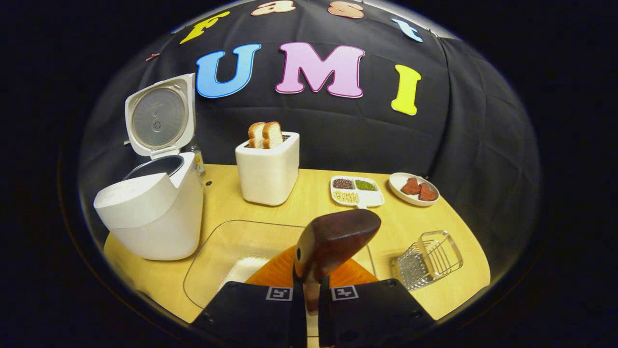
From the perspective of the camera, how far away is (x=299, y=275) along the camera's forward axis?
82 millimetres

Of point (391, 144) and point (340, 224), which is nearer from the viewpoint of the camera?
point (340, 224)

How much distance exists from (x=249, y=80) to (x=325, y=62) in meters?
0.328

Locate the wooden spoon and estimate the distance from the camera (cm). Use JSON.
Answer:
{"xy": [335, 237], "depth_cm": 5.7}

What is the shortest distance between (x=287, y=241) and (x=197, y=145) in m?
0.496

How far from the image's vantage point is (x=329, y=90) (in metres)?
0.536

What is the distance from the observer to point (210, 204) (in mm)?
373

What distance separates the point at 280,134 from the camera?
0.406 metres

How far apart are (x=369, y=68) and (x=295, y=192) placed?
0.675 meters

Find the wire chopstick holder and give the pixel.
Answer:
(427,261)

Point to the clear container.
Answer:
(231, 256)

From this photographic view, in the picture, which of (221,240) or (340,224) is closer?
(340,224)

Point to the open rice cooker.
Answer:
(149, 212)

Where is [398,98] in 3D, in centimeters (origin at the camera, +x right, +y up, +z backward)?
(42.2, 43.1, -55.6)

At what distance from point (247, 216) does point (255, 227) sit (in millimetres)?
46

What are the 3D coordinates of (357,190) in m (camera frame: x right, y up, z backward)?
(0.146, -0.043, -0.461)

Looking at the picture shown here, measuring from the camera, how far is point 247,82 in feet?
1.615

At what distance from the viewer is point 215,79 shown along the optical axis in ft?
1.490

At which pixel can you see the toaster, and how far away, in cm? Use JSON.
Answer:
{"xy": [268, 169], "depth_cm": 33.4}

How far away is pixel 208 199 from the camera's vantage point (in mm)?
389

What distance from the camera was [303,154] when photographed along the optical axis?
0.680 metres

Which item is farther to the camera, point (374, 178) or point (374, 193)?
point (374, 178)
